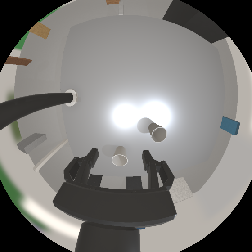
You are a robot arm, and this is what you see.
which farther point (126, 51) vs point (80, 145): point (80, 145)
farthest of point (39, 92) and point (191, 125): point (39, 92)
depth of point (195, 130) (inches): 16.4
